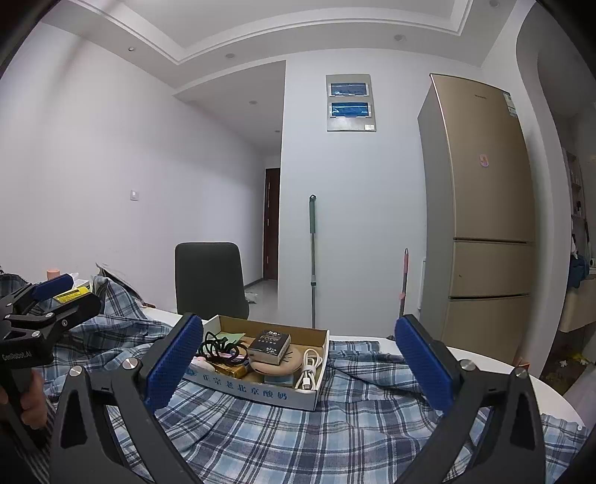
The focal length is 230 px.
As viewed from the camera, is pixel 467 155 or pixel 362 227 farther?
pixel 362 227

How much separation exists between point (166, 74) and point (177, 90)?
301mm

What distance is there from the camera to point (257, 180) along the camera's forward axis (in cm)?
406.2

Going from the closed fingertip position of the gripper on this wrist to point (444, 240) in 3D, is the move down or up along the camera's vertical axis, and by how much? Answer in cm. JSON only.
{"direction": "up", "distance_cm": 7.6}

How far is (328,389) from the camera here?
295mm

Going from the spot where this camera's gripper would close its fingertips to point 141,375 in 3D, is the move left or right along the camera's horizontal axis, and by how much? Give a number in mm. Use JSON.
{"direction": "left", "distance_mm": 59}

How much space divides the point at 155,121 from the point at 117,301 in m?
2.11

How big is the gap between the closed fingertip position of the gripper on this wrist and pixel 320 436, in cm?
19.6

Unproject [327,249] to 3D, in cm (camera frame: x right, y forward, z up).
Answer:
(19.3, 144.2, -0.3)

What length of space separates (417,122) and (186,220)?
2389mm

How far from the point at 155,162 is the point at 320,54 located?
1768mm

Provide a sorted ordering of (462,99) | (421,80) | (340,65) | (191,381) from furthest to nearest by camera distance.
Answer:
1. (340,65)
2. (421,80)
3. (462,99)
4. (191,381)

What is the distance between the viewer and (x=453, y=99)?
715 mm

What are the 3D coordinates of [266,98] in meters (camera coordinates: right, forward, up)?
(-0.344, 2.164, 1.687)

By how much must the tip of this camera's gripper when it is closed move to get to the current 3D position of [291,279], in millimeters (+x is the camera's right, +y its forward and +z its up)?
(-33, 1383, -170)

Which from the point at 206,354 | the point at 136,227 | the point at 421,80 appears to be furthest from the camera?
the point at 136,227

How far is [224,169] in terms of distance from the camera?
3.01 meters

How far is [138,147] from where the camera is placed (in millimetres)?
1533

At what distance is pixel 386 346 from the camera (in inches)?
16.98

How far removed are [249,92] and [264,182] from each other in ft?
7.92

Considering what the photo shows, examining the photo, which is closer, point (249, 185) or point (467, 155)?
point (467, 155)

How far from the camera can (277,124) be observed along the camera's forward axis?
2916 millimetres

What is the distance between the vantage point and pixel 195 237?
8.232ft

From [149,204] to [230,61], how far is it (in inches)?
59.36

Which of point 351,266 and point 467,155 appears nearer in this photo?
point 467,155

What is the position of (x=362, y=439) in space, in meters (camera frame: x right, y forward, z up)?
(0.073, 0.181, -0.213)

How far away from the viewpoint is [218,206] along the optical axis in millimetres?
2925
